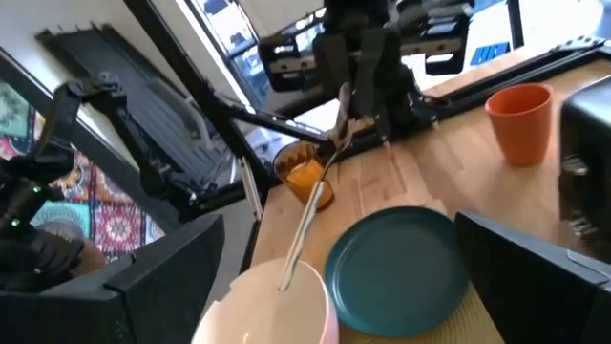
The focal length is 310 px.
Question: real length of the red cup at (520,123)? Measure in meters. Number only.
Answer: 0.119

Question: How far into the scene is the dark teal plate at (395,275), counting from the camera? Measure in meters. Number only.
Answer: 0.417

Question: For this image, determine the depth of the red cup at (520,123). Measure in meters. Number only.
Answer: 0.418

